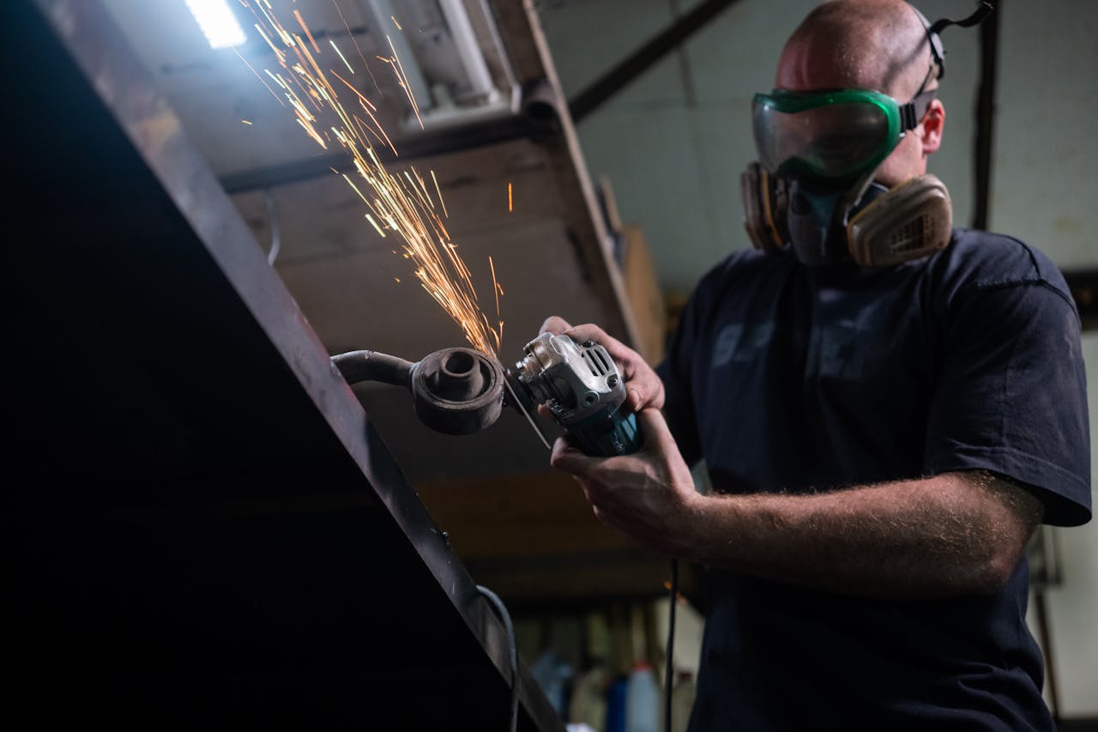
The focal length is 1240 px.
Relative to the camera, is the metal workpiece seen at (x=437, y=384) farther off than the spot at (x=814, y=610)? No.
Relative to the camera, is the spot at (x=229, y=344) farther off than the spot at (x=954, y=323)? No.
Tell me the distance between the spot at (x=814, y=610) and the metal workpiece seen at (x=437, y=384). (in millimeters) 435 mm.
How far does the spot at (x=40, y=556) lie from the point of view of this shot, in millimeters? 997 mm.
